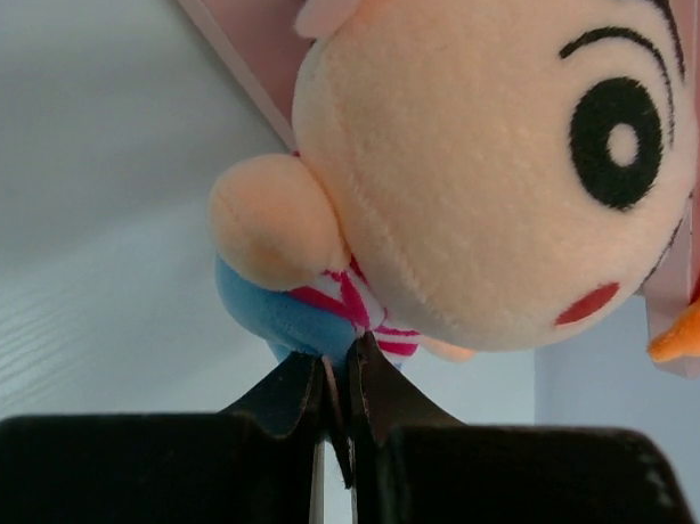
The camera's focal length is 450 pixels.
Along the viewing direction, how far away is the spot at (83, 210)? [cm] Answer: 19.1 centimeters, roughly.
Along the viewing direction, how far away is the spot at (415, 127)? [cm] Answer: 8.4 centimeters, roughly.
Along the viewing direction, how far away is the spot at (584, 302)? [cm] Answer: 9.2 centimeters, roughly.
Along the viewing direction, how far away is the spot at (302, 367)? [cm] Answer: 9.8 centimeters, roughly.
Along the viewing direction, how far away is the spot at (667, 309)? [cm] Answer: 17.3 centimeters, roughly.
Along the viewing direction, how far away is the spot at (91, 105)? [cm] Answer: 18.5 centimeters, roughly.
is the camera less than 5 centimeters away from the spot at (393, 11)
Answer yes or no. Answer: no
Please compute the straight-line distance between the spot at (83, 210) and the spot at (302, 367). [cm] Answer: They're about 14.6 centimeters apart.
